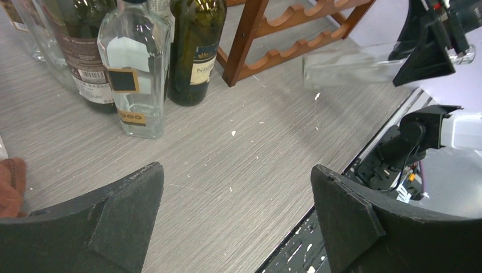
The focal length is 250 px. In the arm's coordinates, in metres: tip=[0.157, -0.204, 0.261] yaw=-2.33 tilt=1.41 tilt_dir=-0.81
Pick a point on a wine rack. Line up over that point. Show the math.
Wine rack: at (256, 27)
Spot straight below the gripper: (192, 234)
Offset right in the image ~ 0.056 m
Offset up in the image ~ 0.290 m
Image right, in the arm's axes = (cos(yaw), sin(yaw)) = (cos(-2.33), sin(-2.33)) = (-0.688, -0.725)
Image up, in the arm's axes = (-sin(yaw), cos(yaw)) = (0.725, -0.688)
Move = offset right * image right + offset up * image up = 0.056 * (-0.688, -0.725) + 0.290 * (0.725, -0.688) = (0.172, -0.240) m
Target = tip + move = (0.157, -0.204) + (0.172, -0.240) = (0.329, -0.444) m
Length of the move = sqrt(0.172**2 + (-0.240)**2) = 0.295 m
Lined up already (within 0.02 m)? 0.295 >= 0.02, so no
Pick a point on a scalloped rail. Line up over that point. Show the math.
Scalloped rail: at (296, 15)
Spot straight below the gripper: (192, 234)
Offset right in the image ~ 0.137 m
Offset up in the image ~ 0.356 m
Image right, in the arm's axes = (cos(yaw), sin(yaw)) = (cos(-2.33), sin(-2.33)) = (-0.688, -0.725)
Image up, in the arm's axes = (-sin(yaw), cos(yaw)) = (0.725, -0.688)
Move = offset right * image right + offset up * image up = 0.137 * (-0.688, -0.725) + 0.356 * (0.725, -0.688) = (0.164, -0.344) m
Target = tip + move = (0.157, -0.204) + (0.164, -0.344) = (0.321, -0.548) m
Length of the move = sqrt(0.164**2 + (-0.344)**2) = 0.381 m
Lined up already (within 0.02 m)? 0.381 >= 0.02, so no
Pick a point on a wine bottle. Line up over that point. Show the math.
Wine bottle: at (199, 14)
Spot straight below the gripper: (192, 234)
Offset right in the image ~ -0.034 m (measured in the arm's xy plane; from this camera angle, the point appears right of the landing spot)
Offset up in the image ~ 0.223 m
Image right, in the arm's axes = (cos(yaw), sin(yaw)) = (cos(-2.33), sin(-2.33)) = (-0.688, -0.725)
Image up, in the arm's axes = (-sin(yaw), cos(yaw)) = (0.725, -0.688)
Move = offset right * image right + offset up * image up = -0.034 * (-0.688, -0.725) + 0.223 * (0.725, -0.688) = (0.185, -0.129) m
Target = tip + move = (0.157, -0.204) + (0.185, -0.129) = (0.342, -0.333) m
Length of the move = sqrt(0.185**2 + (-0.129)**2) = 0.226 m
Lined up already (within 0.02 m)? 0.226 >= 0.02, so no
